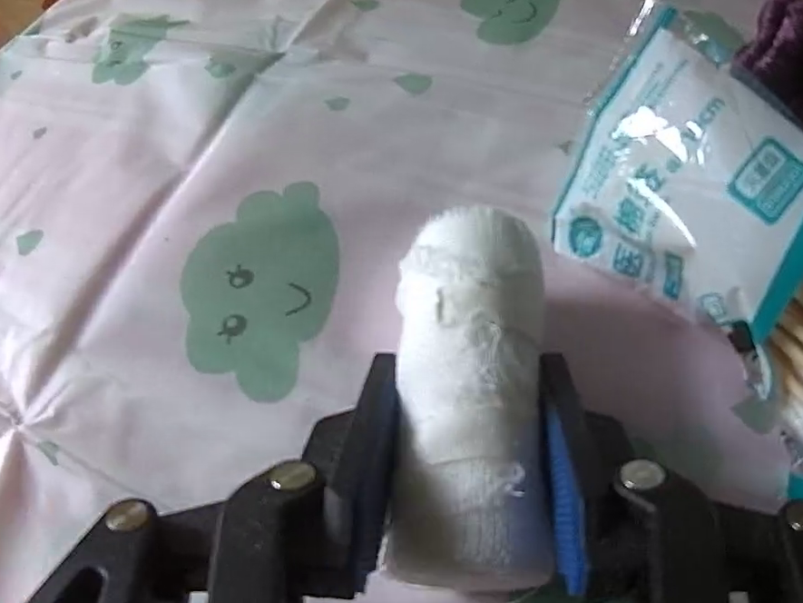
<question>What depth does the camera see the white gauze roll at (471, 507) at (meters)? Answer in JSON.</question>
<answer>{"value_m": 0.086}</answer>
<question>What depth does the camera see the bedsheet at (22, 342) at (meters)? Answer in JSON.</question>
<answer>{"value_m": 0.125}</answer>
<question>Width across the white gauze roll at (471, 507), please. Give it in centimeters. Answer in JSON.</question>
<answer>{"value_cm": 2.6}</answer>
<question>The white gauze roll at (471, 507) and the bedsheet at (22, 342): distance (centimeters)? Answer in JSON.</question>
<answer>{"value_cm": 14.2}</answer>
